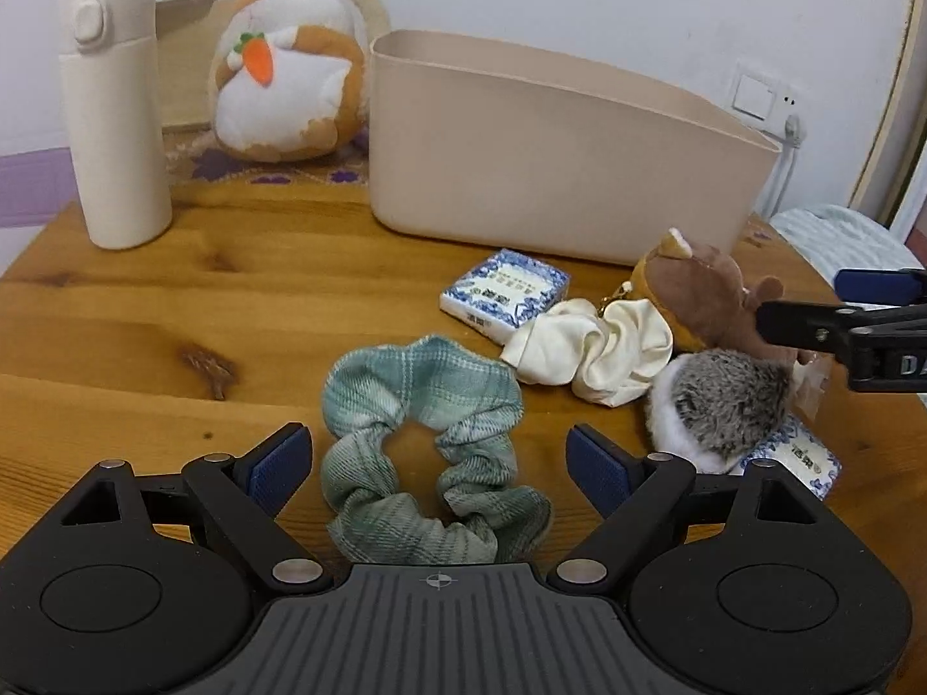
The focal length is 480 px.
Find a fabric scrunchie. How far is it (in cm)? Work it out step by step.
Pixel: (457, 393)
Endpoints: (321, 469), (511, 443)
Apparent span = sqrt((511 - 321)^2 + (469 - 443)^2) = 192 px
Real span: about 6.8 cm
Depth = focal length * real span / apparent span = 480 * 6.8 / 192 = 17.0 cm
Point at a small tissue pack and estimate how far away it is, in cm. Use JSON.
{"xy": [511, 287], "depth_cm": 25.7}
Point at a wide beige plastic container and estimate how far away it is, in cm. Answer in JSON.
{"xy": [522, 147], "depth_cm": 26.3}
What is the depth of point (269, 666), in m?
0.041
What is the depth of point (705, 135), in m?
0.247
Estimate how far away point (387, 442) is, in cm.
19.2
